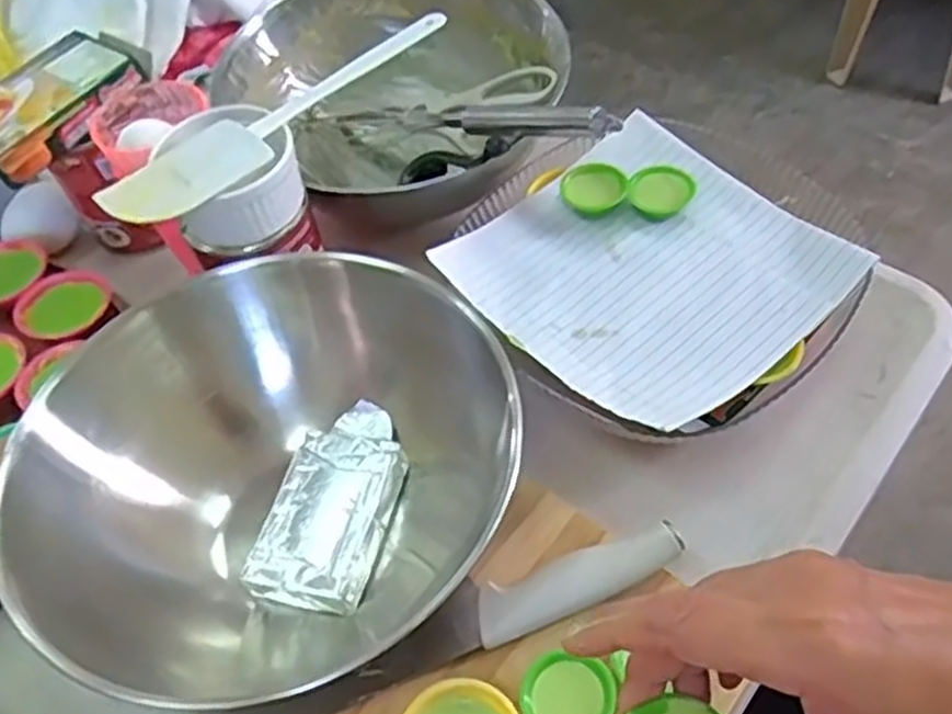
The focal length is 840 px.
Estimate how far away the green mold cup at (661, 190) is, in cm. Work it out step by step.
Opposite edges: (626, 192), (696, 192)
Physical size ≈ 4.6 cm
Apparent size = 696 − 626 = 70 px
Distance from the camera = focal length × physical size / apparent size = 840 × 4.6 / 70 = 55.2 cm
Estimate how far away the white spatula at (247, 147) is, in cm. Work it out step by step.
Opposite edges: (108, 215), (445, 22)
Physical size ≈ 22.4 cm
Apparent size = √((445 − 108)² + (215 − 22)²) = 388 px
Distance from the camera = focal length × physical size / apparent size = 840 × 22.4 / 388 = 48.5 cm
